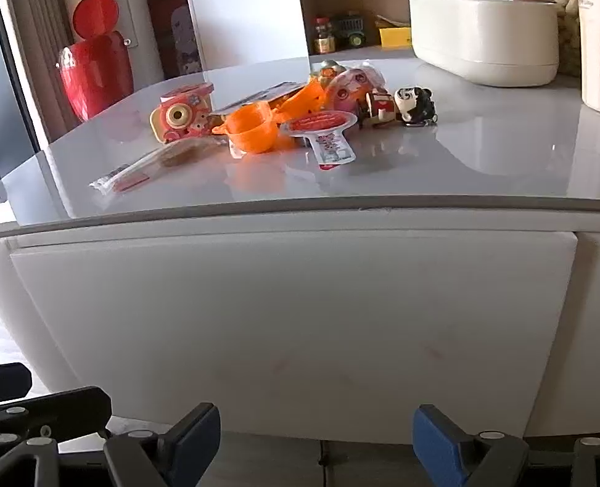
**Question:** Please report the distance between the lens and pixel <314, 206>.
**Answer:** ~0.287 metres

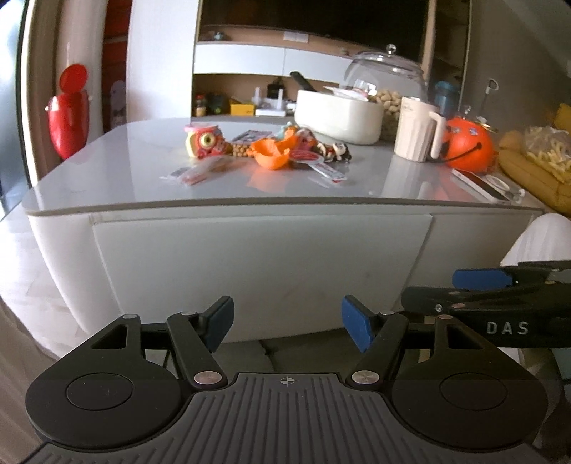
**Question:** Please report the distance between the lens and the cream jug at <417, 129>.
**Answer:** ~0.478 metres

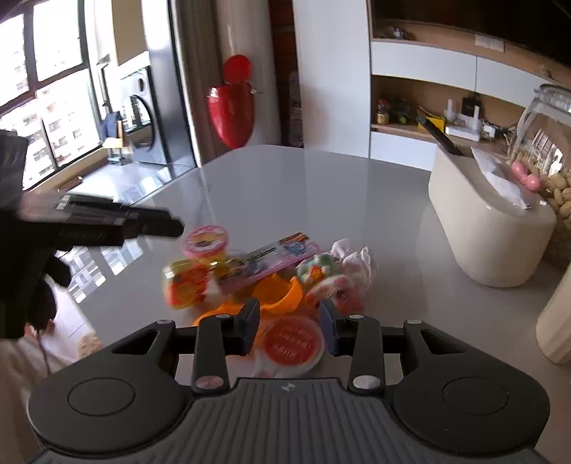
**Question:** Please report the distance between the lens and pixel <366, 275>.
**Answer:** ~0.252 metres

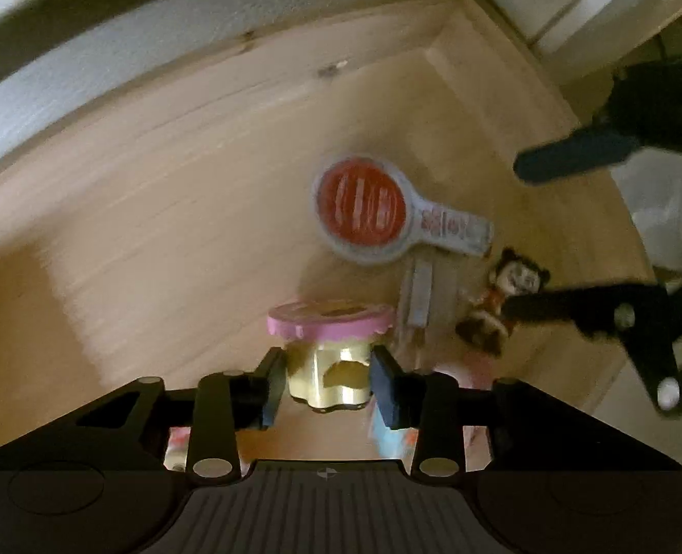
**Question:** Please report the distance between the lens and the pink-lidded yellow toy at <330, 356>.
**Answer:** ~0.132 metres

